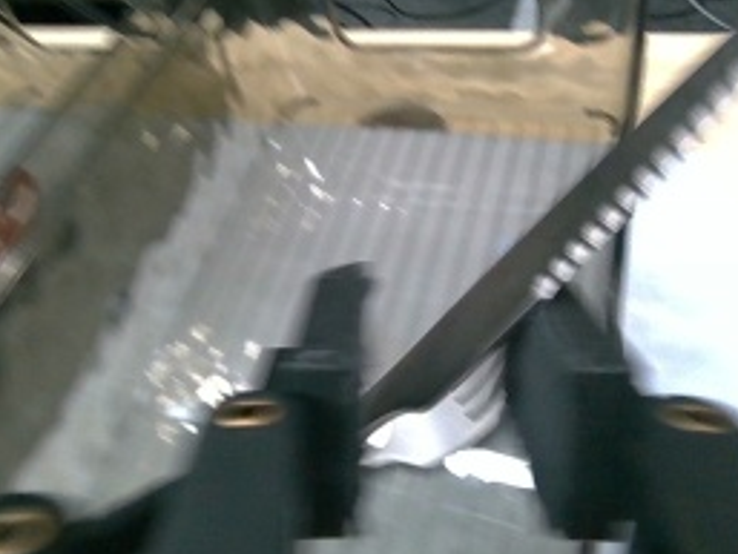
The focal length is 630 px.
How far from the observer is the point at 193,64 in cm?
23.4

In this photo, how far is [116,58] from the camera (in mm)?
220

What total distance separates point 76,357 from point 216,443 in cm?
15.3

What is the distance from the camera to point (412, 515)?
0.183 meters

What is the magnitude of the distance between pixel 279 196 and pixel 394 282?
0.070 metres

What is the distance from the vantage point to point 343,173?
26.6 cm

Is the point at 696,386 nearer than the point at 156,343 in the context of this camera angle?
Yes

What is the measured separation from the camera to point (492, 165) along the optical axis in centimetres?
25.2

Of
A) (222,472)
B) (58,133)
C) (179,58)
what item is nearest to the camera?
(222,472)

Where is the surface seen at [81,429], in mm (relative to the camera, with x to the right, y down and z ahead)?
(-95, 50, 208)

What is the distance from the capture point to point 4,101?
34.8 centimetres

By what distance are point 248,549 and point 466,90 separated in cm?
24.0

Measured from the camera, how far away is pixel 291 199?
0.263 meters

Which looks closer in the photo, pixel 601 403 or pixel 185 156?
pixel 601 403

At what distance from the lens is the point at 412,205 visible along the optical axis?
9.81 inches

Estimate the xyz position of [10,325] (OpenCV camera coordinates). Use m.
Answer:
(-0.099, 0.013, 0.172)

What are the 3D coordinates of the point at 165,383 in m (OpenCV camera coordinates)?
(-0.073, 0.038, 0.225)

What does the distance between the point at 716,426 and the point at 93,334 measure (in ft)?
0.612

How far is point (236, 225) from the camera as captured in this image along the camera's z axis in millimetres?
261

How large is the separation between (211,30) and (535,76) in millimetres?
129

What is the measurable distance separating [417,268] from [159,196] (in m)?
0.098

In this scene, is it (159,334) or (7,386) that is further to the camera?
(159,334)

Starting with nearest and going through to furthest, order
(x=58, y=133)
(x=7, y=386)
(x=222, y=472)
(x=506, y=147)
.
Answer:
(x=222, y=472) < (x=7, y=386) < (x=58, y=133) < (x=506, y=147)
